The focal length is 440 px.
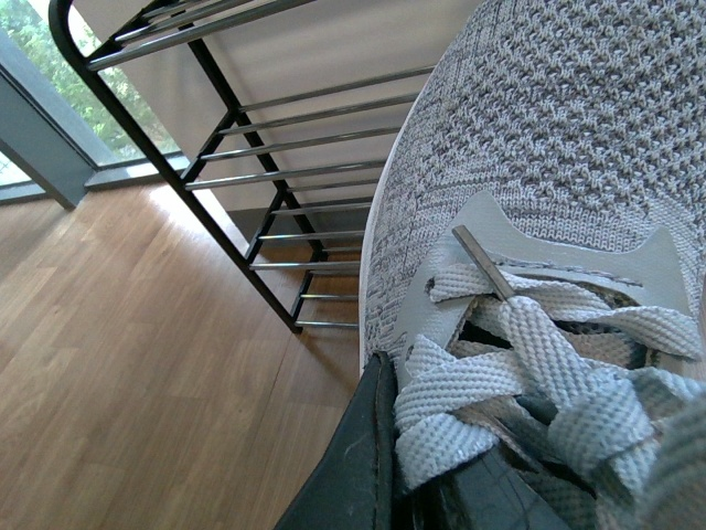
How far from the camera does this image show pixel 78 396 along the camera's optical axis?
100.4 centimetres

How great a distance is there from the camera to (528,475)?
0.07 m

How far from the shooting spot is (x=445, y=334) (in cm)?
8.2

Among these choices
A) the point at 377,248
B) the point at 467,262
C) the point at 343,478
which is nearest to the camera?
the point at 343,478

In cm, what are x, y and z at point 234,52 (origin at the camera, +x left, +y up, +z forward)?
(16.2, 29.7, 59.5)

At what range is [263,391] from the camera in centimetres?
85.5

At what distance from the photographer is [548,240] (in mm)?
95

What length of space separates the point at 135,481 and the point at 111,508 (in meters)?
0.06

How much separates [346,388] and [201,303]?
0.47 meters

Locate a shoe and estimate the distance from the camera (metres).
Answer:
(553, 134), 0.105 metres

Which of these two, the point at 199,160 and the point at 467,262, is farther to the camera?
the point at 199,160

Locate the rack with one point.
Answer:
[222, 145]

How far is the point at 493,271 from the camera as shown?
83mm

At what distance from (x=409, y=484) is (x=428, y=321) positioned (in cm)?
3.1

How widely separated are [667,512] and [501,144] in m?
0.08

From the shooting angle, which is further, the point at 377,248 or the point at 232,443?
the point at 232,443

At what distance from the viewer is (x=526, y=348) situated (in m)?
0.07

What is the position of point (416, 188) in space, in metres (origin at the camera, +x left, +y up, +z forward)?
(-0.016, 0.021, 0.112)

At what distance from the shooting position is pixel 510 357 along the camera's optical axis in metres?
0.07
